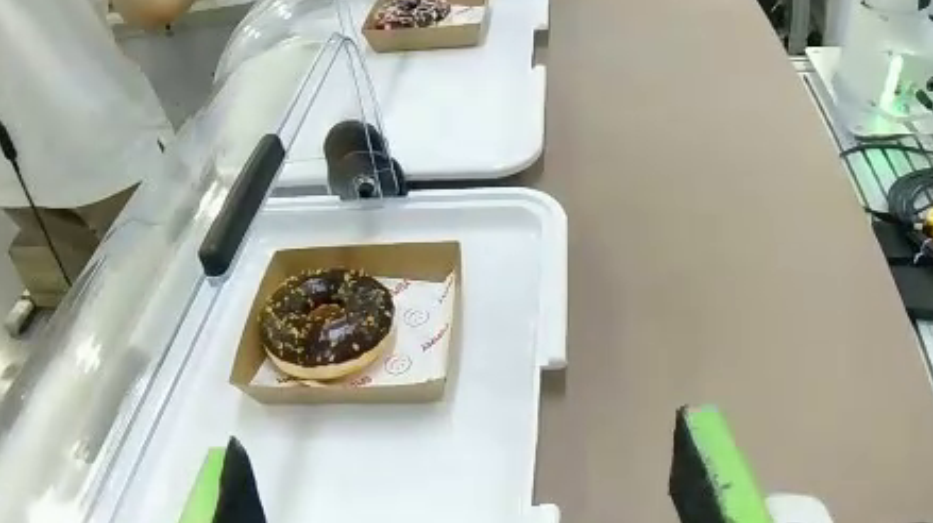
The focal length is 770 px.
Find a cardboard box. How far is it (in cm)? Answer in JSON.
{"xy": [426, 262], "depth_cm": 56.3}
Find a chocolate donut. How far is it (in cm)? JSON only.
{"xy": [326, 324], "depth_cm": 50.6}
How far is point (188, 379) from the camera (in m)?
0.528
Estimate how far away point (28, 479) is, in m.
0.281
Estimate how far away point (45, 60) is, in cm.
89.2
